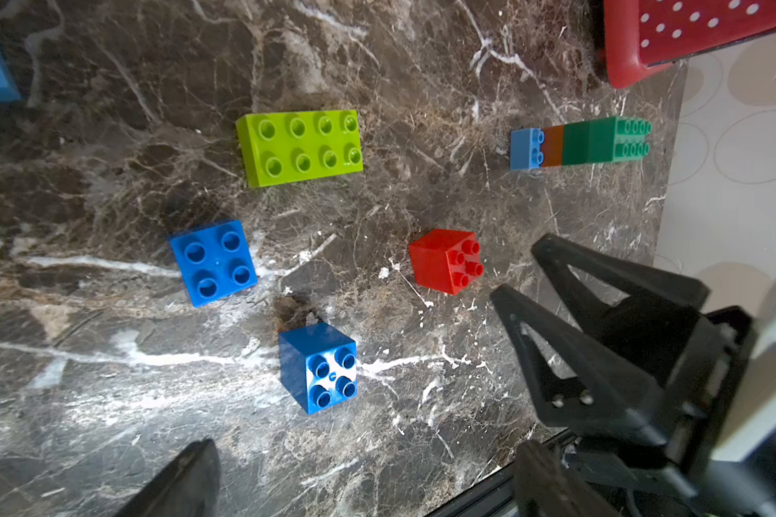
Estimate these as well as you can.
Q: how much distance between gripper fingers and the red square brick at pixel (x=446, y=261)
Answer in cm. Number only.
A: 16.0
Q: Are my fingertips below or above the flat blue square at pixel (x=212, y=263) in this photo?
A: below
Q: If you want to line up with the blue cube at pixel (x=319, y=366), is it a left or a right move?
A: left
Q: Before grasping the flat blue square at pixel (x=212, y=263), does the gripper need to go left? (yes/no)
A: yes
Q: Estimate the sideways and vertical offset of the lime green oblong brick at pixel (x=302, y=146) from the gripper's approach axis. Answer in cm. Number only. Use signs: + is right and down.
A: -3.1, -6.1
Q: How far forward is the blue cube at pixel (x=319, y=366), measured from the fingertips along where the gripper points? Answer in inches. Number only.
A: 2.9
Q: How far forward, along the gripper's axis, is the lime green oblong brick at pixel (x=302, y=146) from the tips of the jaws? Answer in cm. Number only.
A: 12.1
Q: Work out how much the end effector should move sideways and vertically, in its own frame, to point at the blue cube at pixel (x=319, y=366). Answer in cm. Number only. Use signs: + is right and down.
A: -2.2, 3.4
